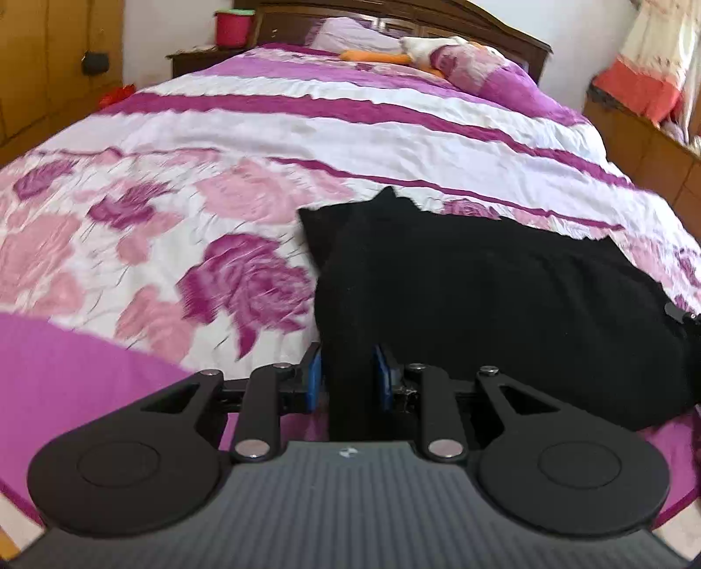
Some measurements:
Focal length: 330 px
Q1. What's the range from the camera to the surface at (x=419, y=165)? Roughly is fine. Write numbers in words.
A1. four hundred nine millimetres

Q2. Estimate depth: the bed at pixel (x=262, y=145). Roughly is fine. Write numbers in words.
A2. three hundred eighty-two millimetres

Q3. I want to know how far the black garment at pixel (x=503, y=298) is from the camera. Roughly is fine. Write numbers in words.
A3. two hundred millimetres

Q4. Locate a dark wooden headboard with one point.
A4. (x=438, y=17)

